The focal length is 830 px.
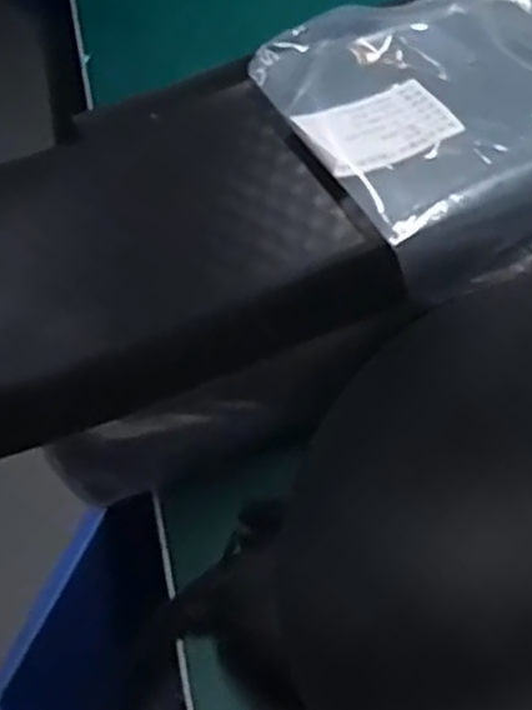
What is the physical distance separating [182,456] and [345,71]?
0.606ft

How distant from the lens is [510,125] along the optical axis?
0.33 meters

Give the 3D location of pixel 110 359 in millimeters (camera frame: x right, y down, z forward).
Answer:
(-54, 0, 312)

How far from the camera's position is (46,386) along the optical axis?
1.028ft

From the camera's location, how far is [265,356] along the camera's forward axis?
333 millimetres

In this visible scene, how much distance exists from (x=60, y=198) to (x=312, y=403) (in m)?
0.15

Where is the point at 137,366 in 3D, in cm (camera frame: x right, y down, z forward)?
(-4.6, 0.2, 31.9)

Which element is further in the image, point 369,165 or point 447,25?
point 447,25

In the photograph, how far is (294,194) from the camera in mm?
346

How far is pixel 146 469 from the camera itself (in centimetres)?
37.1

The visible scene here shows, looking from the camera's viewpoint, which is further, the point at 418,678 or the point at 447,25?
the point at 447,25

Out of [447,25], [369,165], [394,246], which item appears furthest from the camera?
[447,25]

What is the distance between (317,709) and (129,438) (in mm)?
120

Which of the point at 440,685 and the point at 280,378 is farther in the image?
the point at 280,378

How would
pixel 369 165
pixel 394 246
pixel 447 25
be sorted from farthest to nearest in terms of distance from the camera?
1. pixel 447 25
2. pixel 369 165
3. pixel 394 246

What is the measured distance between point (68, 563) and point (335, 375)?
2.029 ft

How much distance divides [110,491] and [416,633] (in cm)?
14.0

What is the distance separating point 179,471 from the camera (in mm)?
377

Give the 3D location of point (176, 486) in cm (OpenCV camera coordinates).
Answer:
(-3.6, 5.3, 38.1)

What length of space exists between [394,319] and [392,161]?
65 millimetres

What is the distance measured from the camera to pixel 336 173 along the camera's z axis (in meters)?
0.33

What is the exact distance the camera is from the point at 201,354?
32.4 cm

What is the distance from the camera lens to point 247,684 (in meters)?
0.32
